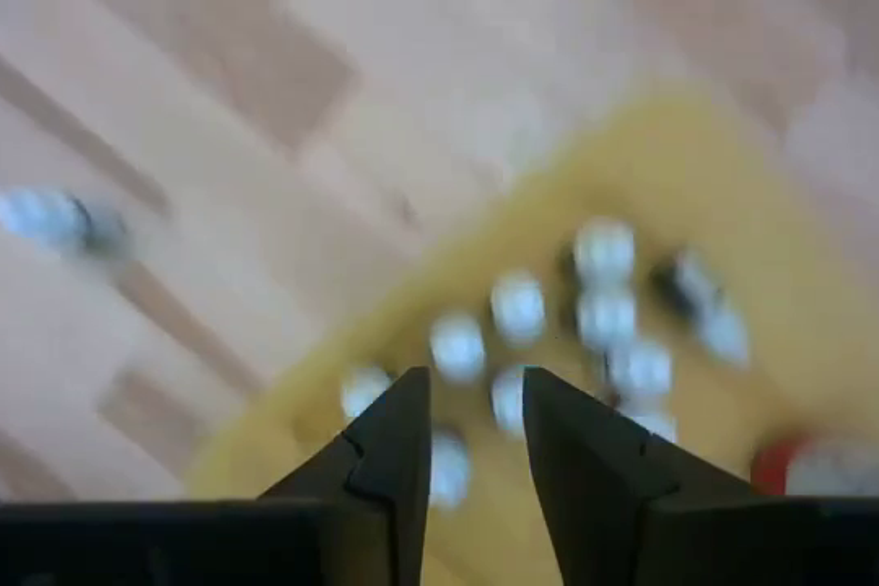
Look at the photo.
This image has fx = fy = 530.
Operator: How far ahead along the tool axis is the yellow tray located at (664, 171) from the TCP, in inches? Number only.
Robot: 4.7
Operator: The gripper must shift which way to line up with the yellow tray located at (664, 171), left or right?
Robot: right
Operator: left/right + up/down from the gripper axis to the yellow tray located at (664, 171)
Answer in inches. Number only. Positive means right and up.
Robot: 3.3, 1.1
